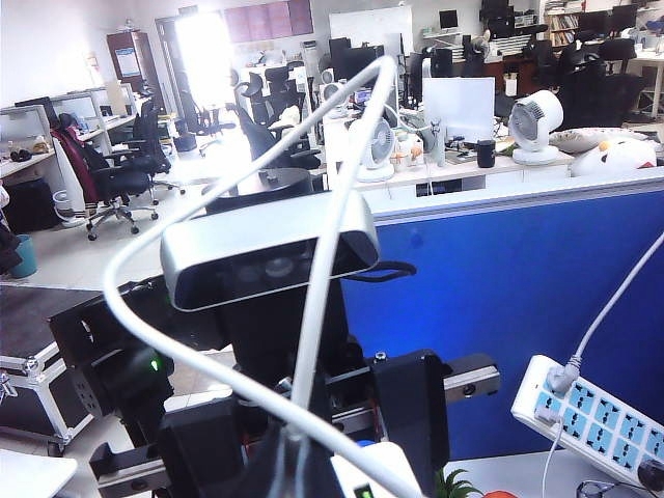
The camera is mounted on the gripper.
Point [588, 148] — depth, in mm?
It's about 2245 mm away.
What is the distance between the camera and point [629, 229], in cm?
It's about 61.2 cm away.
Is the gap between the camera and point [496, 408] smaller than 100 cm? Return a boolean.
True
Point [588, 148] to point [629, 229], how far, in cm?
Around 187.7 cm, point to point.
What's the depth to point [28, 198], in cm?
The camera is 378.5 cm from point [28, 198].
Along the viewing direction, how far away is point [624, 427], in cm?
Point [624, 427] sits about 68.2 cm away.
